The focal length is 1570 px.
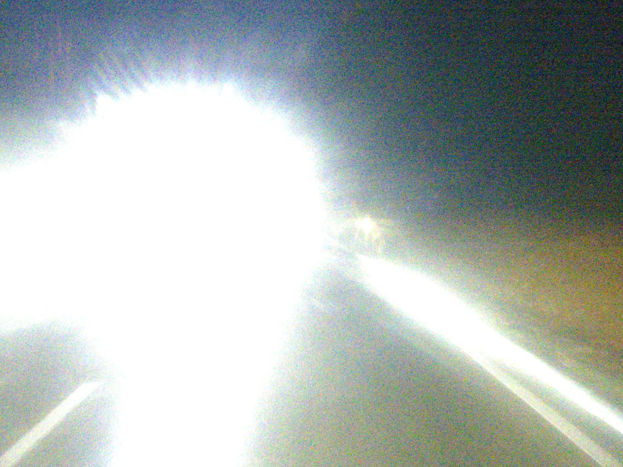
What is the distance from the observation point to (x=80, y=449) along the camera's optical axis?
372 inches

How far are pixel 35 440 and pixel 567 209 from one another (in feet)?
76.9

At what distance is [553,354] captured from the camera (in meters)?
14.5

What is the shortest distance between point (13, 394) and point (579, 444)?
4.55 metres

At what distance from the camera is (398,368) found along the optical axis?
1443cm

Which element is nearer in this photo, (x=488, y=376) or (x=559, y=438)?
(x=559, y=438)

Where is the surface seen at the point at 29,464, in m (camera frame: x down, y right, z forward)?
(1.31, -1.61, 8.99)

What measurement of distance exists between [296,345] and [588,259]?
7437mm

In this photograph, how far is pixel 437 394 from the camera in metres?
12.6

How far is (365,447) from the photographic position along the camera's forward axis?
967 cm

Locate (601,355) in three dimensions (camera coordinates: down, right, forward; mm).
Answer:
(1125, 2696, 14529)

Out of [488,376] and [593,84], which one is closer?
[488,376]

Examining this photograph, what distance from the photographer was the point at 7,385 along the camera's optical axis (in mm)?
12512

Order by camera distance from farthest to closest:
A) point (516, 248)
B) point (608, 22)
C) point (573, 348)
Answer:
1. point (608, 22)
2. point (516, 248)
3. point (573, 348)

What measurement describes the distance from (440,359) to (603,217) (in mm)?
11968

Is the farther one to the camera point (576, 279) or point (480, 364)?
point (576, 279)

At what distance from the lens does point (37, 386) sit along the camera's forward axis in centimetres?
1253

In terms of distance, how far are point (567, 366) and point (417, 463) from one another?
4.84 meters

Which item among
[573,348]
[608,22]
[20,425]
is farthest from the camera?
[608,22]

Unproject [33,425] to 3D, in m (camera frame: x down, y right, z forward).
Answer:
(1.22, -1.78, 10.04)

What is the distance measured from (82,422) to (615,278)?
10.3 metres

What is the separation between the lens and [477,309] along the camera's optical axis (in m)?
20.8

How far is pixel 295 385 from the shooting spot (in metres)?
13.0
